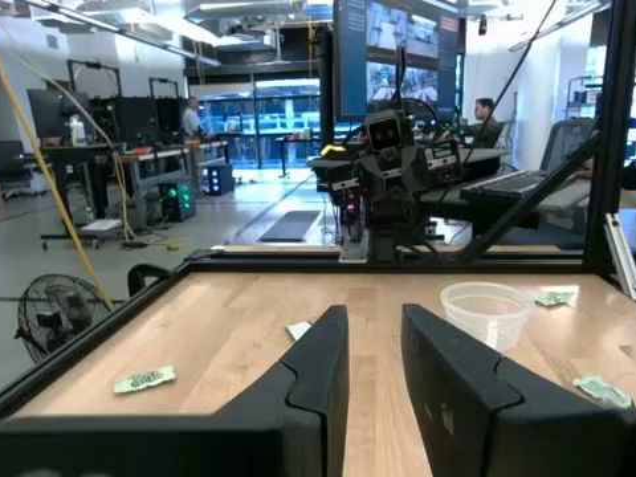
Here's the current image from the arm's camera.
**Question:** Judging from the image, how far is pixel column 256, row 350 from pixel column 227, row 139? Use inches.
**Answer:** Approx. 211.1in

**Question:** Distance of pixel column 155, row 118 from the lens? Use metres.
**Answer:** Approx. 4.829m

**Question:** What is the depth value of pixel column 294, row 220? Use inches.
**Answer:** Approx. 182.2in

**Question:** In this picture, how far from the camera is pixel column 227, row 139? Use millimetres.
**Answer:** Approx. 5576mm

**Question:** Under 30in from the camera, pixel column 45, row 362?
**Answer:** Yes

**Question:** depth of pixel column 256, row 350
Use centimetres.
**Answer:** Approx. 51.8cm

